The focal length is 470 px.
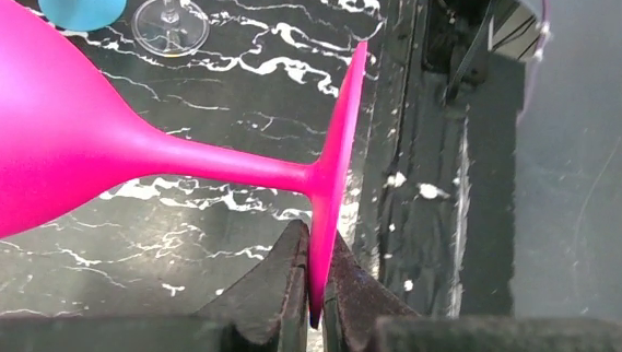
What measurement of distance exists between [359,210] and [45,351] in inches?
15.14

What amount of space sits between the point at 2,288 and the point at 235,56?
265 millimetres

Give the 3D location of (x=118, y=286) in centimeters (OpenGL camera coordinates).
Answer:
(-14.2, -8.2, -35.1)

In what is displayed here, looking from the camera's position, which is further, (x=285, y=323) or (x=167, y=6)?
(x=167, y=6)

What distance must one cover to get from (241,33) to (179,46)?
0.195 ft

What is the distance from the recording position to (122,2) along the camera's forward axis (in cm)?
44.1

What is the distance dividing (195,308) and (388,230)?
172mm

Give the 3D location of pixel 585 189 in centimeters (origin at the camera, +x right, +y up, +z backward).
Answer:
(27.5, -1.4, -46.3)

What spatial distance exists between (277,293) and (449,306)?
339 millimetres

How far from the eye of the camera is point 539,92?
0.498 meters

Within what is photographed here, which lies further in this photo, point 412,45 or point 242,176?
point 412,45

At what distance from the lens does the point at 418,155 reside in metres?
0.444

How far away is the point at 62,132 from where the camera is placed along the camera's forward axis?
0.112m

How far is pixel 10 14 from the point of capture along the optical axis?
0.114 meters

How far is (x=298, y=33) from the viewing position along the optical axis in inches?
18.39

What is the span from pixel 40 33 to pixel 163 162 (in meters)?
0.043

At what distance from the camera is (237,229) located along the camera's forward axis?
384 millimetres

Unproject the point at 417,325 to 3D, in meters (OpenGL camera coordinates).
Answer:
(0.007, -0.010, -0.033)

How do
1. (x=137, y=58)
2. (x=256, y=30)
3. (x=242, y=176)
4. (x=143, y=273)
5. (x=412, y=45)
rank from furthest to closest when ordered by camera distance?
(x=412, y=45)
(x=256, y=30)
(x=137, y=58)
(x=143, y=273)
(x=242, y=176)

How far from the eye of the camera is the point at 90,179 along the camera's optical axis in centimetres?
12.0

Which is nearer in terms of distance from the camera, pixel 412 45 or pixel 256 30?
pixel 256 30

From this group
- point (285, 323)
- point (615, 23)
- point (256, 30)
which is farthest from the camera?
point (615, 23)

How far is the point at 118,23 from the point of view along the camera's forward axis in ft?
1.424
